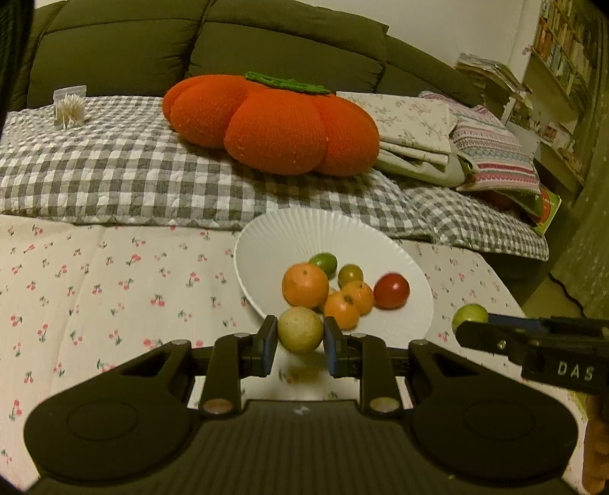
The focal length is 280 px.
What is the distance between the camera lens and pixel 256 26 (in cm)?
61.9

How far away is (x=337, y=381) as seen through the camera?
0.22 m

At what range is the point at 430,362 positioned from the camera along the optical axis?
0.260 ft

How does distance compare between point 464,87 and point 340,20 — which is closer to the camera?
point 340,20

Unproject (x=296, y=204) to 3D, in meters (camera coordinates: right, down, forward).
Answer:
(-0.006, -0.067, 0.361)

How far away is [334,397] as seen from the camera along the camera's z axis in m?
0.21

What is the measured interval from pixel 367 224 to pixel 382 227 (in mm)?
25

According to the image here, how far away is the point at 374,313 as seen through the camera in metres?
0.28

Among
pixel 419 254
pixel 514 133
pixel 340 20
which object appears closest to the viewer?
pixel 419 254

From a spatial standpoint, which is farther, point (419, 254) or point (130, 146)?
point (419, 254)

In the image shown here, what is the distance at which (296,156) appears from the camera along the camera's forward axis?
12.83 inches

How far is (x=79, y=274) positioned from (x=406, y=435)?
30.1 centimetres

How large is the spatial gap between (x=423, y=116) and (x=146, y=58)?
74.5cm

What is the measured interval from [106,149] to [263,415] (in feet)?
1.26

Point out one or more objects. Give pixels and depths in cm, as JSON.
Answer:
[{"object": "white ribbed plate", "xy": [289, 232], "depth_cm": 32.2}, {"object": "cherry-print cloth", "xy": [114, 288], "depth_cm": 22.6}, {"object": "round yellowish-green fruit", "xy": [300, 329], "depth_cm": 14.3}]

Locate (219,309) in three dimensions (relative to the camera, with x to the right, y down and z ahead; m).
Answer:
(-0.072, 0.047, 0.242)

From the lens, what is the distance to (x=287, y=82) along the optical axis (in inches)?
15.39

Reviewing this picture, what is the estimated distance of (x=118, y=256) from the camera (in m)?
0.26
